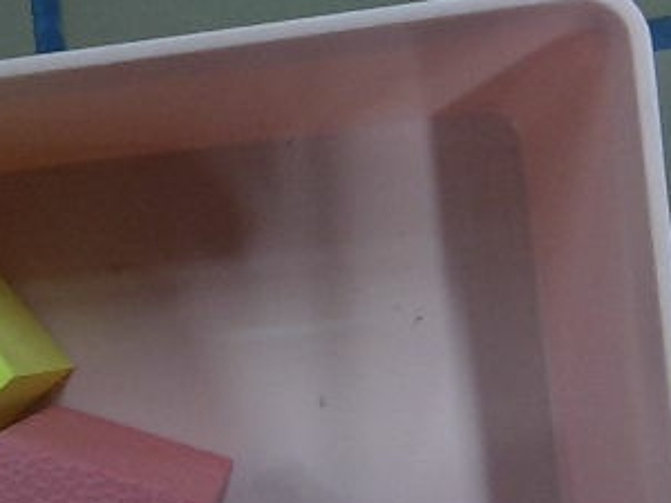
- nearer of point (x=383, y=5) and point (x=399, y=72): point (x=399, y=72)
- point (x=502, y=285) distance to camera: 329 mm
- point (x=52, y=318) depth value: 329 mm
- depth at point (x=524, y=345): 328 mm
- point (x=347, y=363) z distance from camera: 328 mm
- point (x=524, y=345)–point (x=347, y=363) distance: 55 mm
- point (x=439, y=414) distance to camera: 327 mm
